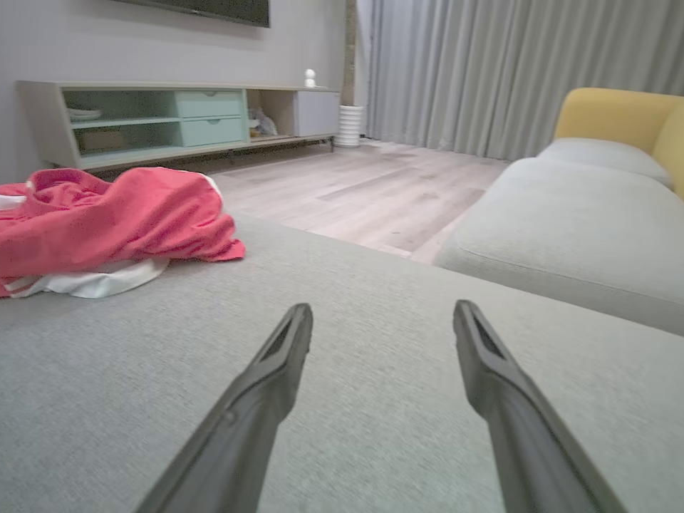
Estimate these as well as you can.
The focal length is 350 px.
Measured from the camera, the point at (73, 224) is thirty-three centimetres away.
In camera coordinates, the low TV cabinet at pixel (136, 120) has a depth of one hundred ninety-one centimetres.
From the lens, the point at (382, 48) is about three hundred seventy-four centimetres away.
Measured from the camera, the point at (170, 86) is one hundred ninety-seven centimetres away.
